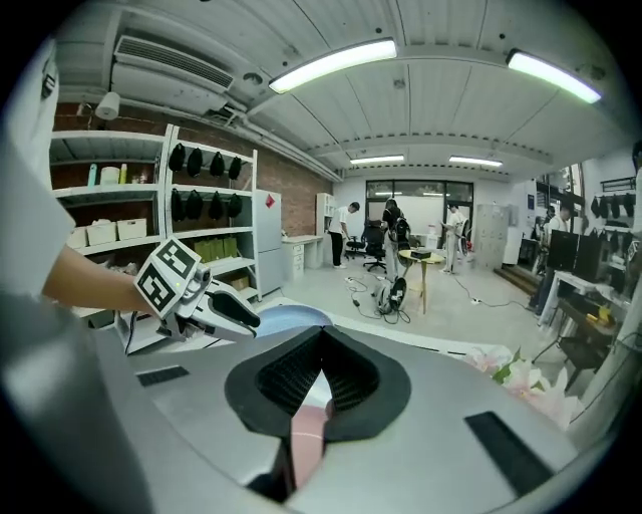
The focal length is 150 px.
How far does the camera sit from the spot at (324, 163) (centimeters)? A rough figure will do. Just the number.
429
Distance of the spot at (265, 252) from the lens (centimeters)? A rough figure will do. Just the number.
212
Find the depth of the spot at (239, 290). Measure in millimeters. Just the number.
1900
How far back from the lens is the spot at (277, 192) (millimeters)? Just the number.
3033
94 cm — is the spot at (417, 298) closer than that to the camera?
No
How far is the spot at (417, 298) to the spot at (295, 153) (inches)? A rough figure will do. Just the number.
138
